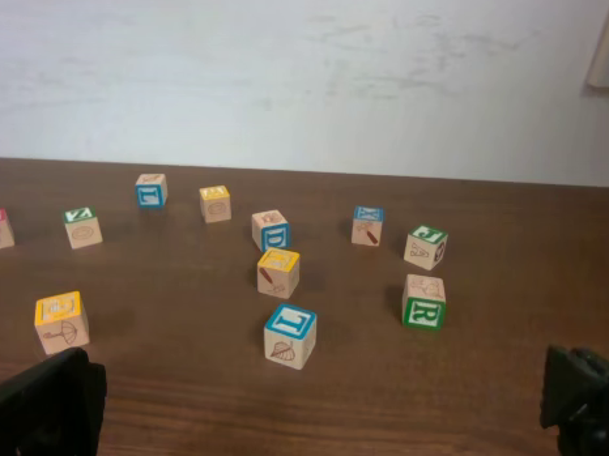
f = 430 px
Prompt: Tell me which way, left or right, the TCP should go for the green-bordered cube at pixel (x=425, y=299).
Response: right

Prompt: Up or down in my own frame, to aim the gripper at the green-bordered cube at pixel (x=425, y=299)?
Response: down

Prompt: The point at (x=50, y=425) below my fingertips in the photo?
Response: yes

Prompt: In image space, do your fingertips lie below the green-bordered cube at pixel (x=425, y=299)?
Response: yes

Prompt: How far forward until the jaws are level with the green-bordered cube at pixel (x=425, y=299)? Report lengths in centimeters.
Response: 21.5 centimeters

